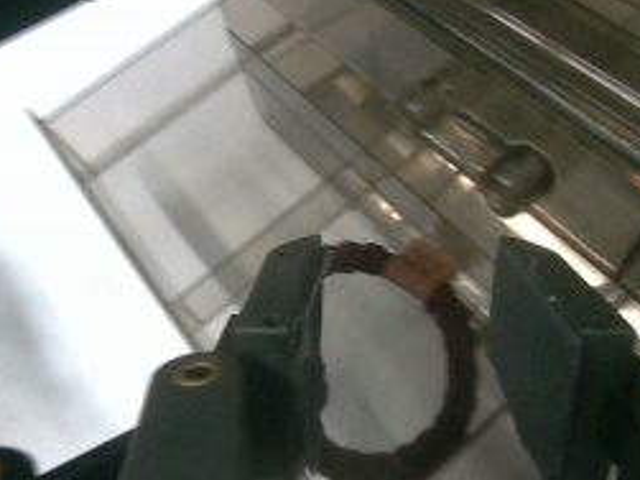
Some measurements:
Is point (284, 320) more in the foreground than point (39, 289)?
Yes.
Which lies at a shorter distance from the camera: point (85, 3) or point (253, 187)?
Point (253, 187).
Identify the one closer to the camera: point (564, 85) or point (200, 322).
Point (564, 85).
Now find how far the drawer at pixel (182, 205) is from point (284, 320). I need it in centimetres.
15.3 centimetres.
Give me the range from the camera to the drawer at pixel (182, 205). I need it in centimetres.
22.1 centimetres.
What is the distance between the camera and point (258, 205)? I need it in centimetres.
21.5 centimetres.
